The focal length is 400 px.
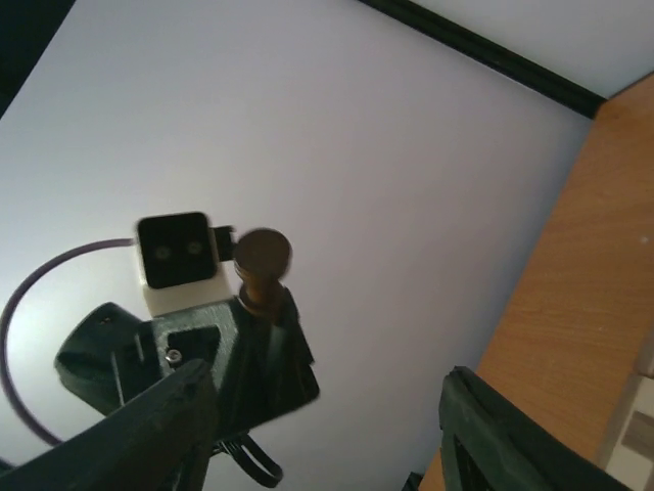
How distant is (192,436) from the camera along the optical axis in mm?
81

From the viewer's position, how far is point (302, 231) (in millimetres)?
701

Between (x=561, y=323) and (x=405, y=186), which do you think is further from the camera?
(x=405, y=186)

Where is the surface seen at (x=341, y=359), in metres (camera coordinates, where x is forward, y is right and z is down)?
(0.684, 0.026, 0.198)

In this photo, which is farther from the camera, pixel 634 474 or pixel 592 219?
pixel 592 219

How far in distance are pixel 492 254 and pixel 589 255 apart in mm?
204

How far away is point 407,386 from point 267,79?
59.5 centimetres

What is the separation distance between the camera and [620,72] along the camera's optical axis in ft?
2.106

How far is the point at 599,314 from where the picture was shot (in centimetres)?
43.6

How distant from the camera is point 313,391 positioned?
229mm

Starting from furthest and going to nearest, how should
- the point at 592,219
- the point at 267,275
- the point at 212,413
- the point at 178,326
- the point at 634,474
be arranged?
the point at 592,219, the point at 634,474, the point at 178,326, the point at 267,275, the point at 212,413

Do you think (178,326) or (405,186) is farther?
(405,186)

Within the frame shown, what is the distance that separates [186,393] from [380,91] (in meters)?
0.730

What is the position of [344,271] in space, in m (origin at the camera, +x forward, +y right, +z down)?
(0.697, 0.032, 0.049)

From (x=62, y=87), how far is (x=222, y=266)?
682 mm

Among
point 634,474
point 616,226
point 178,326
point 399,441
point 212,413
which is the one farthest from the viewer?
point 399,441

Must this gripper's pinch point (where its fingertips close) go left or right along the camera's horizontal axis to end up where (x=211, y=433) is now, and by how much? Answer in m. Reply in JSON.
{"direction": "left", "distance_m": 0.028}

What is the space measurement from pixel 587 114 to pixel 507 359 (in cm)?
48.6

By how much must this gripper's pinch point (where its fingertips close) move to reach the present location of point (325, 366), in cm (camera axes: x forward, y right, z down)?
(58.6, -0.3, 17.7)

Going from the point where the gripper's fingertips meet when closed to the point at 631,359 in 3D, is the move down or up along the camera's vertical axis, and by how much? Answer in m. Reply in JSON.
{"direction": "down", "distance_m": 0.076}

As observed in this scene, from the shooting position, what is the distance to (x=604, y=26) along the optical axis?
582 millimetres

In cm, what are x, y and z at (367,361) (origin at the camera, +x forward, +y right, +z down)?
(68.4, 7.0, 20.2)

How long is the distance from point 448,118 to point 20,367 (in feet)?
2.794

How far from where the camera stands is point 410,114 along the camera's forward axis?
724mm

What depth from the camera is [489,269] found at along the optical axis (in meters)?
0.700

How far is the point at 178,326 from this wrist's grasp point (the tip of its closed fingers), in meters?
0.113

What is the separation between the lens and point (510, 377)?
536 mm
